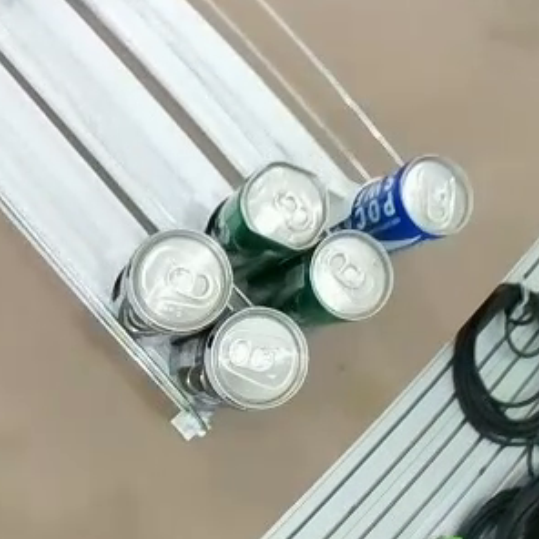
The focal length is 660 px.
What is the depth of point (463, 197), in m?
0.396
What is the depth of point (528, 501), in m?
0.706
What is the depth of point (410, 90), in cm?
54.2
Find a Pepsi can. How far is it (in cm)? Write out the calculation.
Pixel: (416, 204)
Opposite edges: (394, 171), (414, 243)
Apparent span = sqrt((414 - 394)**2 + (243 - 171)**2) = 75 px
Physical span ~ 4.6 cm
Depth = focal length * physical span / apparent span = 660 * 4.6 / 75 = 40.5 cm
